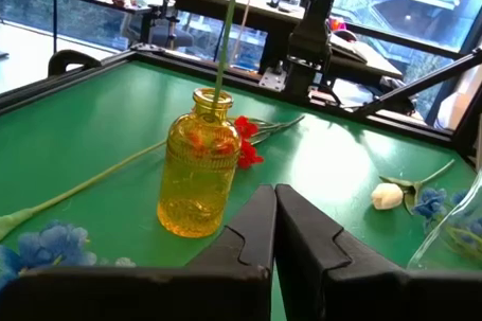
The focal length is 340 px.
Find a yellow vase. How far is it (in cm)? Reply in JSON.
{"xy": [201, 173], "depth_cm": 29.9}
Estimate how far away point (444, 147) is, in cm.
77.2
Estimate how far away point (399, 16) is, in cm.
338.0
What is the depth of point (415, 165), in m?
0.63
